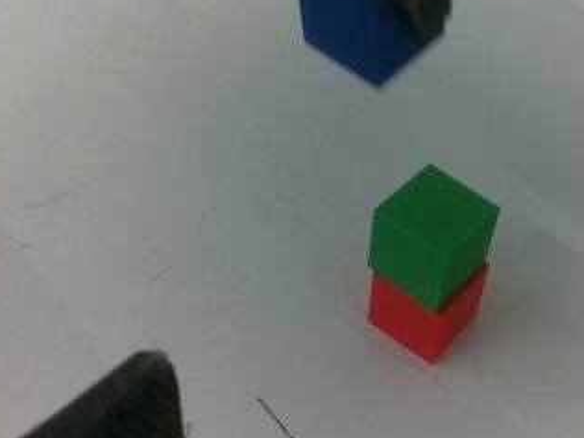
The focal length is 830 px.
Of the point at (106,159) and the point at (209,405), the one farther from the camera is the point at (106,159).
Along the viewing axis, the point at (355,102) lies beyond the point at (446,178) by 18.7 centimeters.
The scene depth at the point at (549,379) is 48.8 centimeters.
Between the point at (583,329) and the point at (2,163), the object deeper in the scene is the point at (2,163).
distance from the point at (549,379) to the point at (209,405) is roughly 19.8 centimeters
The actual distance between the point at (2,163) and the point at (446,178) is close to 30.9 centimeters.
